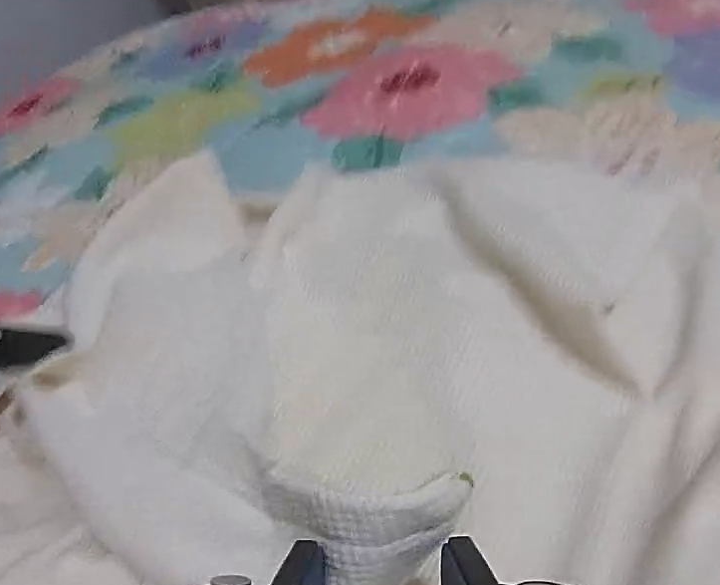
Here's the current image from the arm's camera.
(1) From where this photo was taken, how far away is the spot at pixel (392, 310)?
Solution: approximately 286 millimeters
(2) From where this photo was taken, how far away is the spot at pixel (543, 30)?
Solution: approximately 570 millimeters
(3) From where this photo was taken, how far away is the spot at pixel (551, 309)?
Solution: approximately 262 millimeters
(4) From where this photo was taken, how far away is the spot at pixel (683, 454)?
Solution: approximately 204 millimeters
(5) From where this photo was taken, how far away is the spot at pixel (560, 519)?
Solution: approximately 202 millimeters
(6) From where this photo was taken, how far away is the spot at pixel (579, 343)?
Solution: approximately 253 millimeters
